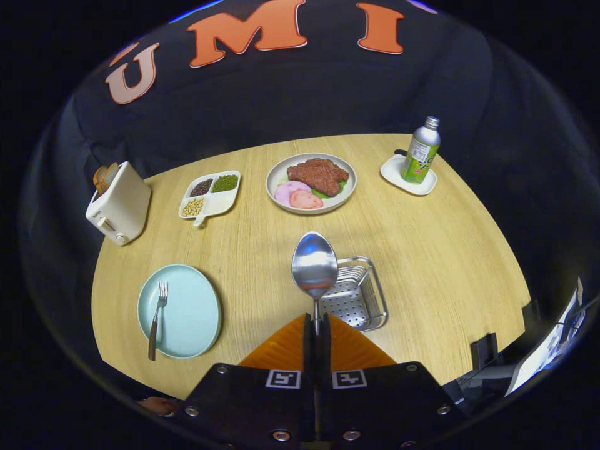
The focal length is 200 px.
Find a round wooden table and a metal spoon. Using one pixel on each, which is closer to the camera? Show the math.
Round wooden table: at (444, 250), depth: about 35.2 cm
Metal spoon: at (314, 265), depth: about 16.2 cm
Comparison: 16.2 < 35.2
Answer: metal spoon
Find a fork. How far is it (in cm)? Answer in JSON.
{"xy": [157, 317], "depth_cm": 28.4}
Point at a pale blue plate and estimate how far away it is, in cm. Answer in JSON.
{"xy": [187, 310], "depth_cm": 30.2}
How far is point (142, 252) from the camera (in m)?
0.39
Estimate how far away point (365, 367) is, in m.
0.07
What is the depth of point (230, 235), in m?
0.41
